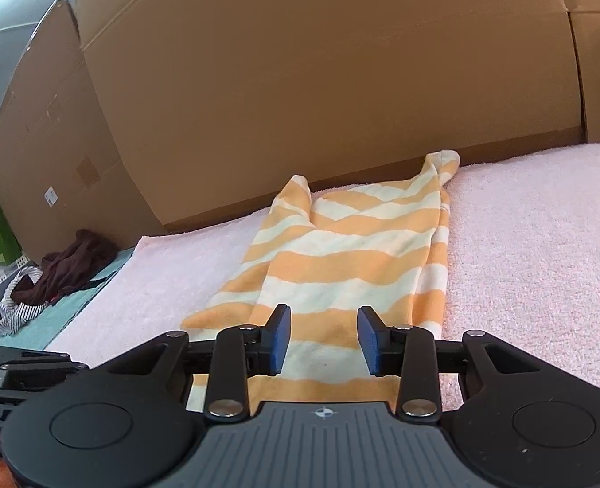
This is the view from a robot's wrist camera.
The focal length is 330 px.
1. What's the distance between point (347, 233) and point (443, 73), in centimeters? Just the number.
20.5
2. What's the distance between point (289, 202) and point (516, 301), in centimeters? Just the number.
26.4
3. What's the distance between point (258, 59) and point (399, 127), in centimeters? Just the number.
18.2
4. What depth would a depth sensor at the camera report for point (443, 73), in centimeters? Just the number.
29.1
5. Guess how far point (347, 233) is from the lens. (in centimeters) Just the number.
26.0
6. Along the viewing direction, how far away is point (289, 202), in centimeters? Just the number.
36.8
